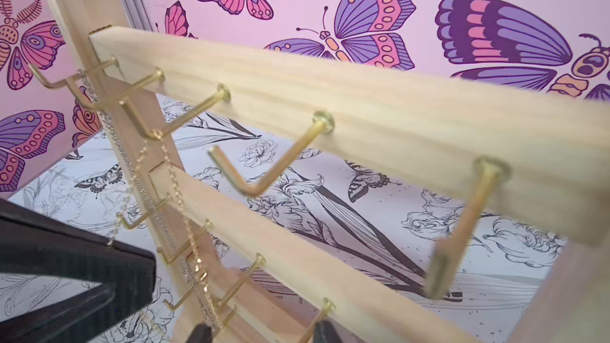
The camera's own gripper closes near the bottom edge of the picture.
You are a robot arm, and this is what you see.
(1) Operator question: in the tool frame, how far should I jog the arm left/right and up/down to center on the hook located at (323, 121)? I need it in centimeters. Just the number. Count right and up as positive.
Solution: 1.6, 5.5
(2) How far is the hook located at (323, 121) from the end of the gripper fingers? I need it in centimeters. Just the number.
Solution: 6.2
